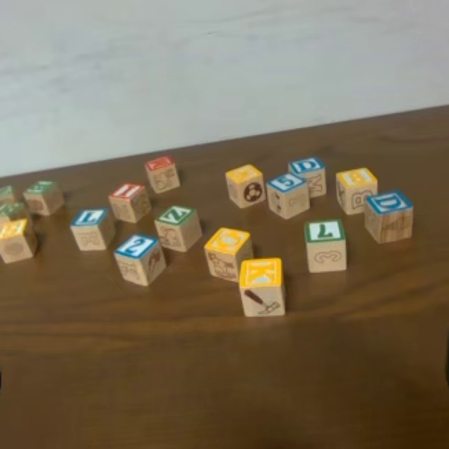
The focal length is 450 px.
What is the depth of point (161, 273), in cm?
39.7
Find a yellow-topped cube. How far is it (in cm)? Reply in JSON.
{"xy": [229, 245], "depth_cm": 36.3}
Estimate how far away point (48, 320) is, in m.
0.372
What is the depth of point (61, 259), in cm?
44.4
